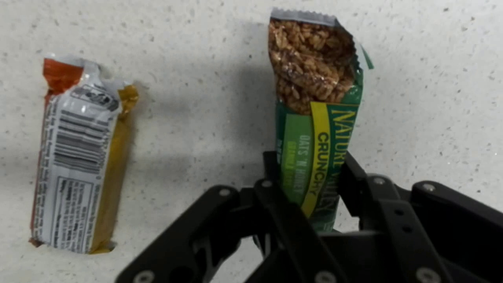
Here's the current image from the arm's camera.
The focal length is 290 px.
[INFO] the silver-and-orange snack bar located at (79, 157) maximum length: 11.6 cm
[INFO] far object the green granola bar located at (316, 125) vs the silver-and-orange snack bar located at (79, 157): the silver-and-orange snack bar
